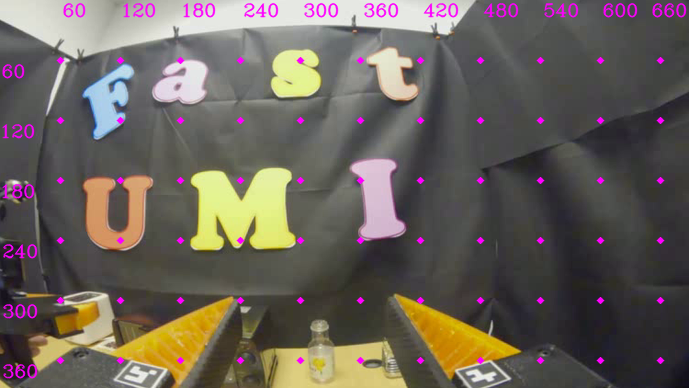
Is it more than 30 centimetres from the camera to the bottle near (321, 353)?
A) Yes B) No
A) Yes
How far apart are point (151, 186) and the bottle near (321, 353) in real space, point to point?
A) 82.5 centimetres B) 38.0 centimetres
A) 82.5 centimetres
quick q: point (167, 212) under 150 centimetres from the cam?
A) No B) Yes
B) Yes
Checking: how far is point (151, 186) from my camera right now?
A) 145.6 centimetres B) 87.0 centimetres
B) 87.0 centimetres
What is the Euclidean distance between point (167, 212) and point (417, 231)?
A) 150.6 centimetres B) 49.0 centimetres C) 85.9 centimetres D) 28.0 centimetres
C) 85.9 centimetres
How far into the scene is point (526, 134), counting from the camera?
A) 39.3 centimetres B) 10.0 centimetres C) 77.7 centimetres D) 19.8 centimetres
C) 77.7 centimetres
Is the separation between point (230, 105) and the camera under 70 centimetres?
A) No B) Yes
A) No
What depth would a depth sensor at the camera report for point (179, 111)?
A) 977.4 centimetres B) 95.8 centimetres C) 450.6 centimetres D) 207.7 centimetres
B) 95.8 centimetres
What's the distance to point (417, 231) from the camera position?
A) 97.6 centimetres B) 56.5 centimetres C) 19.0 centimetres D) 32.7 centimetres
A) 97.6 centimetres
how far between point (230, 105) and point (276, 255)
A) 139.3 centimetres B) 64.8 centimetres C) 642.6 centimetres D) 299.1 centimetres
B) 64.8 centimetres
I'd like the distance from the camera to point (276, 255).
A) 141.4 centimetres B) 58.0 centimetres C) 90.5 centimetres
C) 90.5 centimetres
